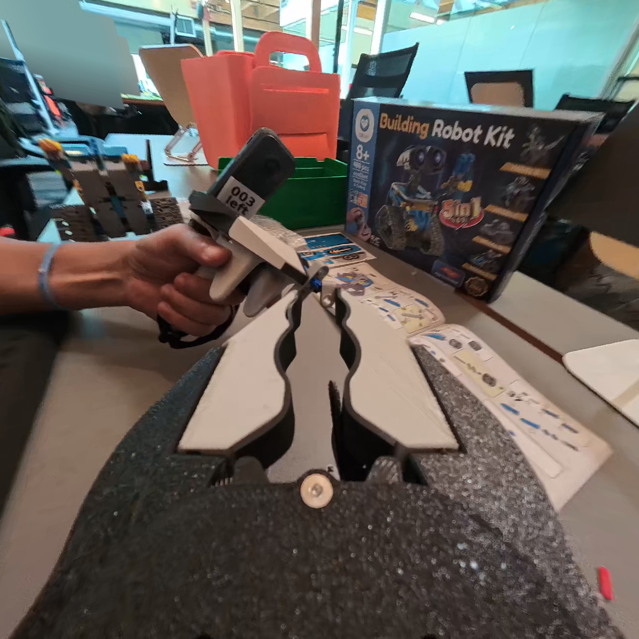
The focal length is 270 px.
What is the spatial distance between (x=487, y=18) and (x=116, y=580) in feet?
17.586

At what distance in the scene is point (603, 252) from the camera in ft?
0.856

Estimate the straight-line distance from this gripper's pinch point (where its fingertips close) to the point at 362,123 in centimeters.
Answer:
42.6

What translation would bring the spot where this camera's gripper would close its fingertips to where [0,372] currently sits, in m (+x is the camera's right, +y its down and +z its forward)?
(-0.266, 0.059, 0.072)

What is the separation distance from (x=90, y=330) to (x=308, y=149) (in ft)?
2.123

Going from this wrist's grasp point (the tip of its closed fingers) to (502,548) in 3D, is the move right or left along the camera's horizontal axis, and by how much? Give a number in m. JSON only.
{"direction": "right", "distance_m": 0.031}

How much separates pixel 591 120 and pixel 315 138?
1.925 ft

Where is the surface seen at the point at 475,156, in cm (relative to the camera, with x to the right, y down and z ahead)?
(19.2, -20.1, 33.0)

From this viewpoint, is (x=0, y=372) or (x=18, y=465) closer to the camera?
(x=18, y=465)

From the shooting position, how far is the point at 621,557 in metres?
0.175

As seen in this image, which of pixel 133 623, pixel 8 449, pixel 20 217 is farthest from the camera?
pixel 20 217

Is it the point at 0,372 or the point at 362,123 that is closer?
the point at 0,372

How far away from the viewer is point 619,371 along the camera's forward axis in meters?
0.305

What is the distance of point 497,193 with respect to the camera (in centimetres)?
32.8

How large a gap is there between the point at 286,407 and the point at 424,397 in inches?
1.52

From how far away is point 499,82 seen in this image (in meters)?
1.536

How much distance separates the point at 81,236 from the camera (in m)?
0.360

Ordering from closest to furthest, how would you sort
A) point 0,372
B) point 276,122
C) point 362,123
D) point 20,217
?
point 0,372
point 362,123
point 276,122
point 20,217

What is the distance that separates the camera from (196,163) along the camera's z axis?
3.172 feet

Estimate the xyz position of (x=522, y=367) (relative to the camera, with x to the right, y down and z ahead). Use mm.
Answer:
(229, 54, 303)

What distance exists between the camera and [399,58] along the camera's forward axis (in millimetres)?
1012

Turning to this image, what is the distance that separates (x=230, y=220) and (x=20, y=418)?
0.226 metres

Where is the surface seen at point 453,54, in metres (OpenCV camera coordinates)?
(1.835, -3.636, 3.673)

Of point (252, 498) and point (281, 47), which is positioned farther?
point (281, 47)

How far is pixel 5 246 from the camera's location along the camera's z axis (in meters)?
0.257

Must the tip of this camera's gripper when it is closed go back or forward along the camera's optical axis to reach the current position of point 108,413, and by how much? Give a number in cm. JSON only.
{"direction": "forward", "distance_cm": 7.5}

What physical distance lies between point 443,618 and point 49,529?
24.2 centimetres
